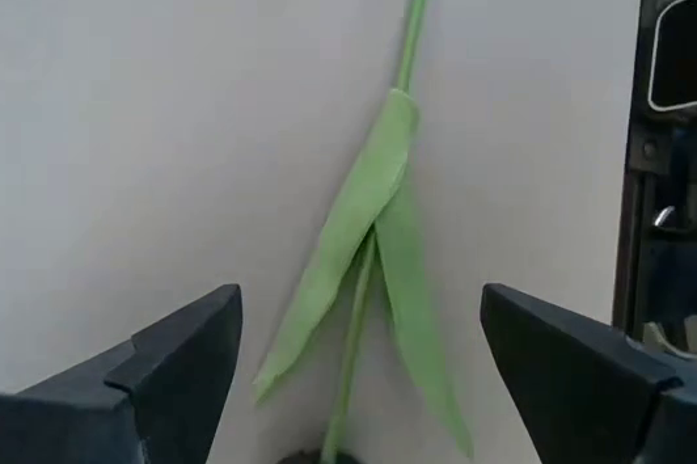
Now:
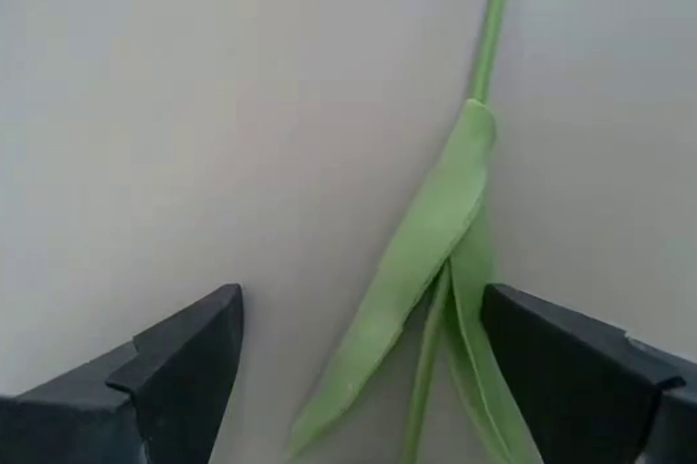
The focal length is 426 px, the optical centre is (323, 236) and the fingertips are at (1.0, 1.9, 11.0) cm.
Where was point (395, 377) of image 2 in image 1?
[330, 325]
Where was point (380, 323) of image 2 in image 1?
[322, 287]
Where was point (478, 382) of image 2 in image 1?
[401, 330]
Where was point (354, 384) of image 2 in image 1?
[300, 340]
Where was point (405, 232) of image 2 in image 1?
[340, 203]
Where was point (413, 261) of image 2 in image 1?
[348, 234]
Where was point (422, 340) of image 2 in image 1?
[354, 296]
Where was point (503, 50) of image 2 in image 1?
[423, 46]
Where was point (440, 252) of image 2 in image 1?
[367, 218]
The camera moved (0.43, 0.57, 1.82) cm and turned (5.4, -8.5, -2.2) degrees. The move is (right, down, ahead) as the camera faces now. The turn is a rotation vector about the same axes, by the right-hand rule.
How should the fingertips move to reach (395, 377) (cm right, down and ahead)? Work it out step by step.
Match in image 1: (330, 325)
Lens distortion: small
Corrected for the turn = (330, 325) rotated by (-5.4, 8.5, 2.2) degrees = (390, 371)
Parallax in y = 371 - 377 = -6 px, too small to triangulate
Depth ≈ 10.7 cm
Right of the camera = (x - centre x) * depth / focal length = (395 - 323) * 10.7 / 426 = 1.8 cm
Down from the camera = (y - centre y) * depth / focal length = (377 - 236) * 10.7 / 426 = 3.5 cm
Offset = (right, down, depth) - fingertips = (1.8, 3.5, 10.7) - (1.0, 1.9, 11.0) = (0.8, 1.6, -0.3) cm
Is that point where the fingertips would close? maybe
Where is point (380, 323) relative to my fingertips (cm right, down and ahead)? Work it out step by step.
Match in image 1: (322, 287)
Lens distortion: small
Corrected for the turn = (322, 287) rotated by (-5.4, 8.5, 2.2) degrees = (383, 330)
Parallax in y = 330 - 323 = 7 px, too small to triangulate
Depth ≈ 10.4 cm
Right of the camera = (x - centre x) * depth / focal length = (380 - 323) * 10.4 / 426 = 1.4 cm
Down from the camera = (y - centre y) * depth / focal length = (323 - 236) * 10.4 / 426 = 2.1 cm
Offset = (right, down, depth) - fingertips = (1.4, 2.1, 10.4) - (1.0, 1.9, 11.0) = (0.4, 0.2, -0.6) cm
Is that point where the fingertips would close? yes
